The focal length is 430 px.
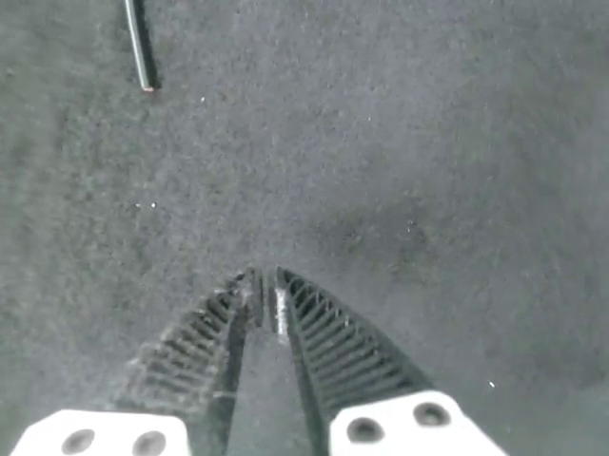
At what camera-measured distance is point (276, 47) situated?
5.81 inches

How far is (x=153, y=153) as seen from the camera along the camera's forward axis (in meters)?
0.149

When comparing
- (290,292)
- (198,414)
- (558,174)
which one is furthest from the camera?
(558,174)

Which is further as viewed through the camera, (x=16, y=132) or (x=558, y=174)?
(x=558, y=174)

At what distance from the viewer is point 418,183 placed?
0.531ft

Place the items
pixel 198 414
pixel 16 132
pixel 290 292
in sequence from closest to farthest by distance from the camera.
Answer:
pixel 198 414 → pixel 290 292 → pixel 16 132

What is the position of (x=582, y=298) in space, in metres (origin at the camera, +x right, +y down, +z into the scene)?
(0.116, 0.032, 0.178)

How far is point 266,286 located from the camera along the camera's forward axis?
0.529ft

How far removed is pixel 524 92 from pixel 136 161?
0.142 meters

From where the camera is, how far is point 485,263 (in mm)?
171

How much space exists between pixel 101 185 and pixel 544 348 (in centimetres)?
18.5

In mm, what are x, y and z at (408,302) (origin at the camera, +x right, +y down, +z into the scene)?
(43, 32, 170)

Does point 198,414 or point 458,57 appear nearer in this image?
point 198,414

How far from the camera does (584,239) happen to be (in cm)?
17.3

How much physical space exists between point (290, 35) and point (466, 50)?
0.063 meters

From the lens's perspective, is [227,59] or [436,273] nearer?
[227,59]

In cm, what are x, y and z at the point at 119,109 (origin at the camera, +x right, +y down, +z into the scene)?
(-6.0, -3.7, 14.5)

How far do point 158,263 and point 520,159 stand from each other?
140 millimetres

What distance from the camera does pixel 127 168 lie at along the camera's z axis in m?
0.149

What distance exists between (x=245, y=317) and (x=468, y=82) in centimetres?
11.5

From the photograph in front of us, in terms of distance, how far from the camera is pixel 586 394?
0.613 feet

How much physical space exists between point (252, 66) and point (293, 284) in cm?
7.6

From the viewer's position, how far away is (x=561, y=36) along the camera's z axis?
158 mm
